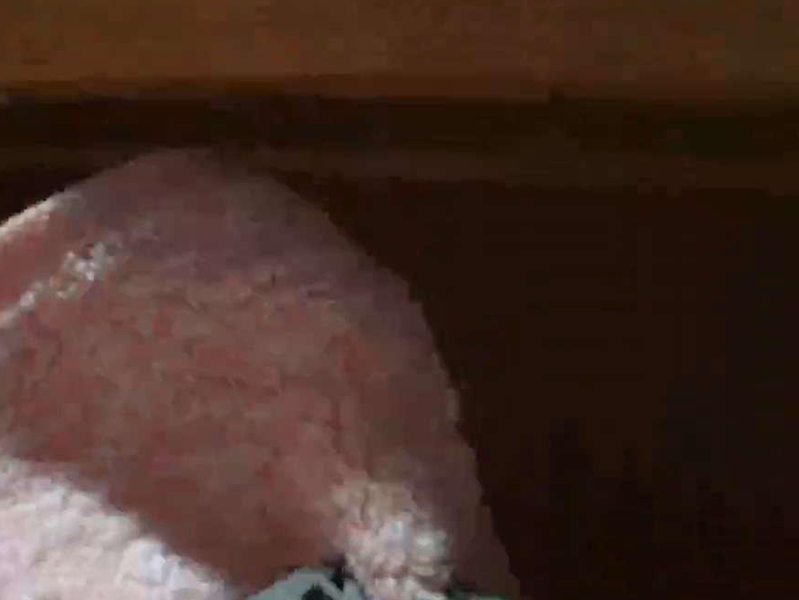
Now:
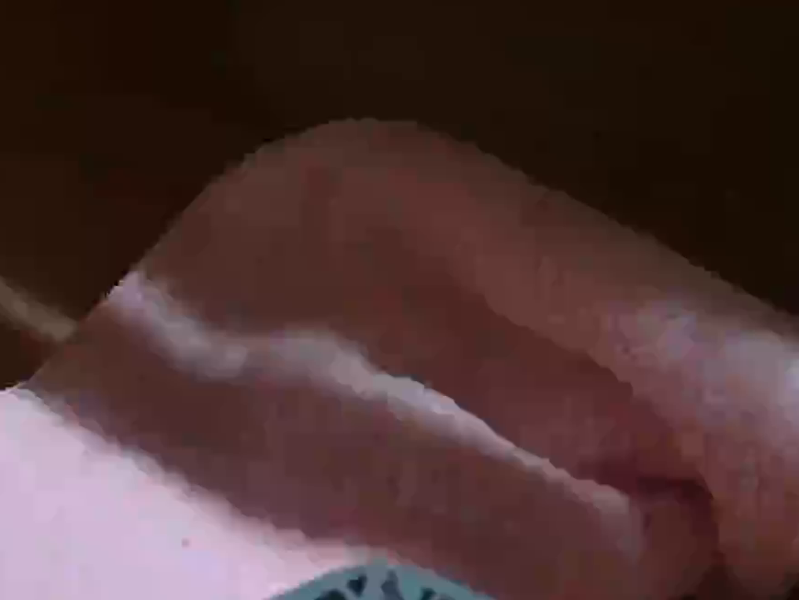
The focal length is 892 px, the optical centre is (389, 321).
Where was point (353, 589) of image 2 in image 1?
on the gripper
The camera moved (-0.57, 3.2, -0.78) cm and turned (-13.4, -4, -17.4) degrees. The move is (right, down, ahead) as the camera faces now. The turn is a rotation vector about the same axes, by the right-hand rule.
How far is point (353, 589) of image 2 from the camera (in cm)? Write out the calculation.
In image 1: it moves with the camera, so can't triangulate
Estimated depth ≈ 11.2 cm
